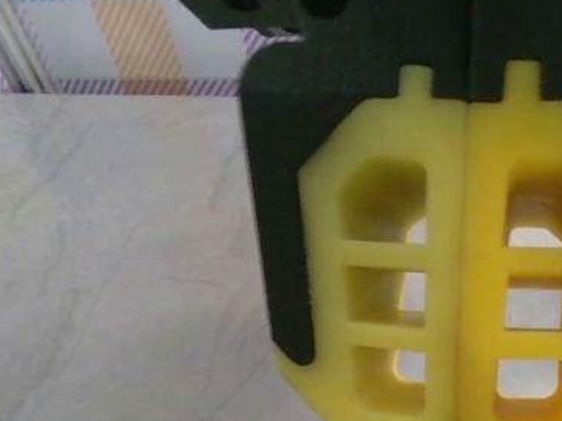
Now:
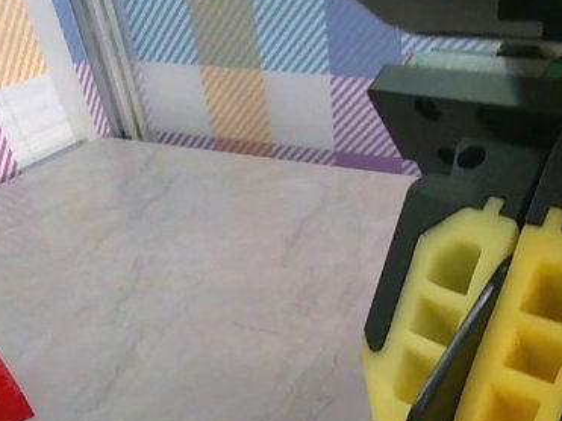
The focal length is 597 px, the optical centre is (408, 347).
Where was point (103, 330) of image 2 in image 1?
[36, 304]
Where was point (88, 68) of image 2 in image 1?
out of view
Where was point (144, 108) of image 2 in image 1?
[40, 55]
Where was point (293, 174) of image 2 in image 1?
[211, 111]
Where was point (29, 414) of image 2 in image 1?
out of view
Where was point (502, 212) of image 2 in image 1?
moved
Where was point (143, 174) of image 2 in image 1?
[51, 131]
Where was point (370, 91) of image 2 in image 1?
moved
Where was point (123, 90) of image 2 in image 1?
[12, 37]
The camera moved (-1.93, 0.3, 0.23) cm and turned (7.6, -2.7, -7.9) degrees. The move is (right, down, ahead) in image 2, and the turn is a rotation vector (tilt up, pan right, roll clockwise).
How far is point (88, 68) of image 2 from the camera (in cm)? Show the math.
In image 1: out of view, so can't triangulate
Depth by eye ≈ 73.0 cm
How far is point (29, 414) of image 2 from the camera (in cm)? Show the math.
In image 1: out of view, so can't triangulate
Depth by eye ≈ 35.0 cm
